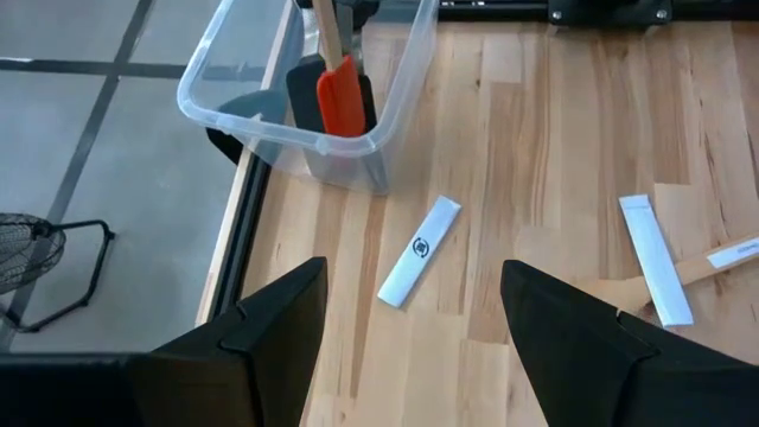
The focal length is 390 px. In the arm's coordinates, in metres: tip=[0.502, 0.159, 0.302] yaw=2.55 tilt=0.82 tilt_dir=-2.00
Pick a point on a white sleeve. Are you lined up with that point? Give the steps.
White sleeve: at (416, 248)
Going straight down, the gripper lands at: (445, 366)
Error right in the picture ≈ -0.021 m
Error up in the picture ≈ 0.111 m
Picture right, in the arm's axes = (cos(yaw), sin(yaw)) = (cos(2.55), sin(2.55)) = (-0.830, 0.558)
Picture up, in the arm's axes = (-sin(yaw), cos(yaw)) = (-0.558, -0.830)
Move = error right · picture right + error up · picture up = -0.021 · (-0.830, 0.558) + 0.111 · (-0.558, -0.830) = (-0.045, -0.104) m
Goal = tip + move = (0.502, 0.159) + (-0.045, -0.104) = (0.457, 0.055) m
Length of the move = √((-0.045)² + (-0.104)²) = 0.113 m
Lined up (within 0.02 m)? 0.113 ≥ 0.02, so no
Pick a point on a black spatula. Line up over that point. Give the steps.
Black spatula: at (306, 91)
Going straight down, the gripper lands at: (445, 366)
Error right in the picture ≈ -0.109 m
Error up in the picture ≈ 0.236 m
Picture right, in the arm's axes = (cos(yaw), sin(yaw)) = (cos(2.55), sin(2.55)) = (-0.830, 0.558)
Picture up, in the arm's axes = (-sin(yaw), cos(yaw)) = (-0.558, -0.830)
Move = error right · picture right + error up · picture up = -0.109 · (-0.830, 0.558) + 0.236 · (-0.558, -0.830) = (-0.041, -0.257) m
Goal = tip + move = (0.502, 0.159) + (-0.041, -0.257) = (0.461, -0.098) m
Length of the move = √((-0.041)² + (-0.257)²) = 0.260 m
Lined up before moving (within 0.02 m)? 0.260 ≥ 0.02, so no
